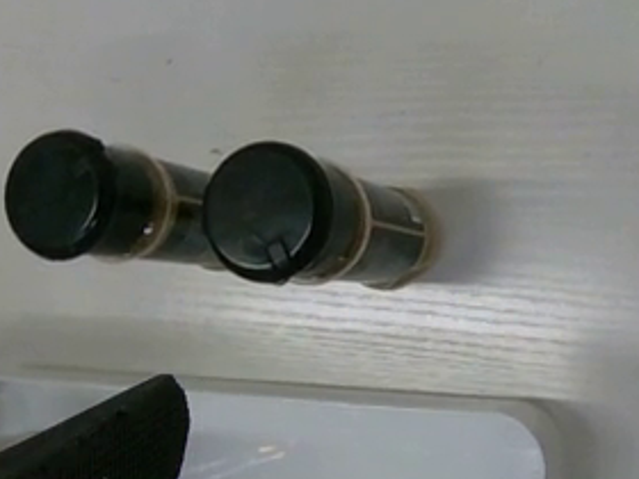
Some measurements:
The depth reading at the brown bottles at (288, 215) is 0.261 m.
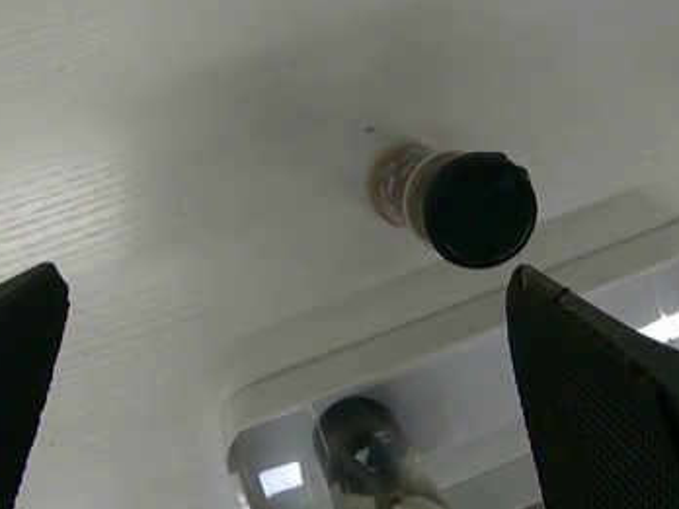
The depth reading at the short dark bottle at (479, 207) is 0.267 m.
